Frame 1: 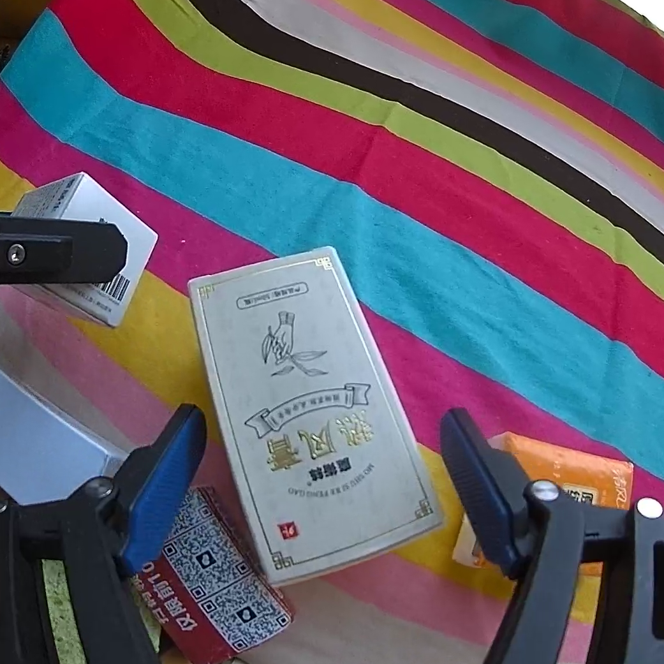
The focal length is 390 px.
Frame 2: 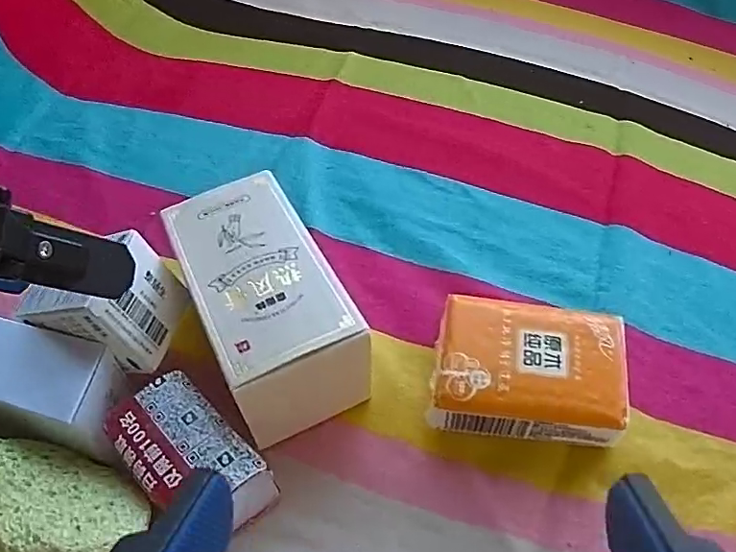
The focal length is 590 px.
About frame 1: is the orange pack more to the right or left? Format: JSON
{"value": "right"}
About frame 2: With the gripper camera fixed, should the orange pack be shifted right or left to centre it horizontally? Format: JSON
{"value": "left"}
